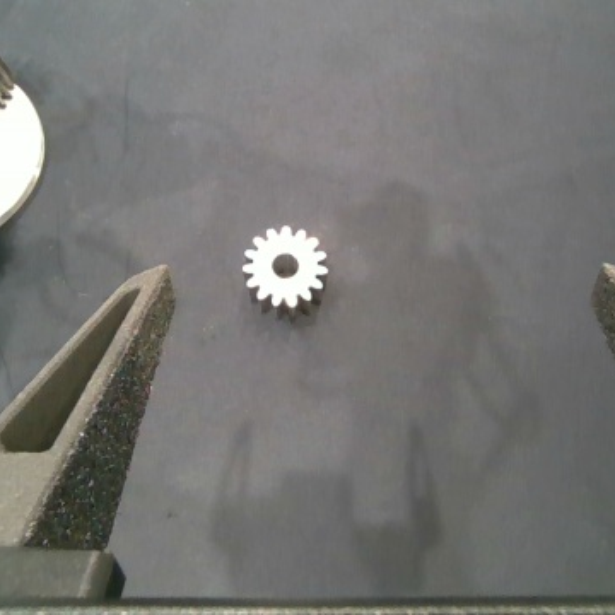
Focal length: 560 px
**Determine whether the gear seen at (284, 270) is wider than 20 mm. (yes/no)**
Yes.

